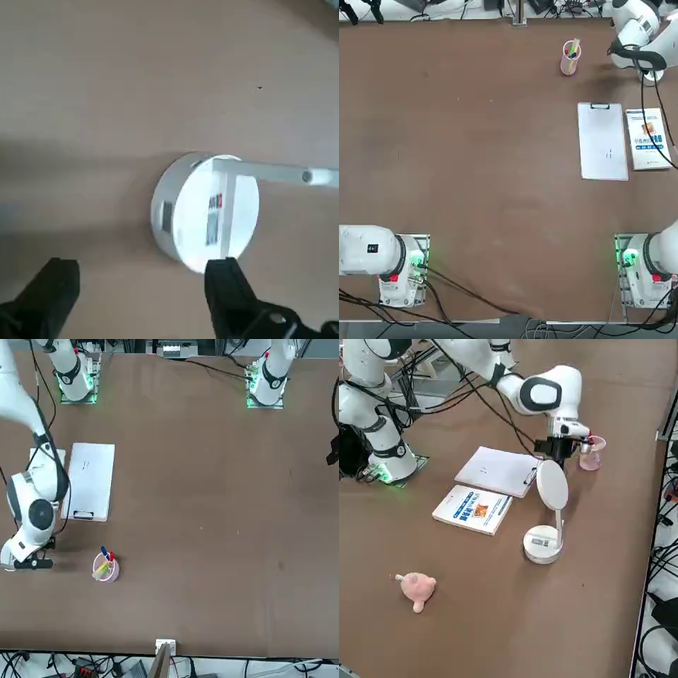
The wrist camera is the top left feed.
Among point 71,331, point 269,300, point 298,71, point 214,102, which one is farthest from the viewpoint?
point 269,300

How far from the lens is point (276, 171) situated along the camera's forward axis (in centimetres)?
22.1

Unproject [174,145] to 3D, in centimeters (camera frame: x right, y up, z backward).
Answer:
(0.4, 2.3, -29.2)

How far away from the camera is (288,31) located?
0.377 meters

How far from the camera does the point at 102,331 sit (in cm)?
26.9

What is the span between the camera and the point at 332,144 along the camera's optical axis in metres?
0.477

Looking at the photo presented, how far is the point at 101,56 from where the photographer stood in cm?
23.8

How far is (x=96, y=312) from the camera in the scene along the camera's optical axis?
26.3 centimetres

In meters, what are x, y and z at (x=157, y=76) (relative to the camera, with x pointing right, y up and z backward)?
(-0.011, 0.085, -0.271)

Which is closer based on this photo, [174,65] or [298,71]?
[174,65]

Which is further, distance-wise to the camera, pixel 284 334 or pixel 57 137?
pixel 57 137

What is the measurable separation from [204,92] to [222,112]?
32mm

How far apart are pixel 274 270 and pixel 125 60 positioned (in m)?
0.345

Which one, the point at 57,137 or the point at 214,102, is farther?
the point at 214,102

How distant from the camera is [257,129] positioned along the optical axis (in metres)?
0.363

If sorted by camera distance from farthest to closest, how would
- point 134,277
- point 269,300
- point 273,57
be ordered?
point 269,300 → point 273,57 → point 134,277

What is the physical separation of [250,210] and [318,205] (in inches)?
8.69

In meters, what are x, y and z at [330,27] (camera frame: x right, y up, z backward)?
(0.232, 0.206, -0.432)

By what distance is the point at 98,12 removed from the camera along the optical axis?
0.762ft

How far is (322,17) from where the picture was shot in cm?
41.8

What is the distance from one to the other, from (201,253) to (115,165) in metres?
0.116

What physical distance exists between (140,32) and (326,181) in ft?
0.624

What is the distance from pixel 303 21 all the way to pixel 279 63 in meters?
0.076
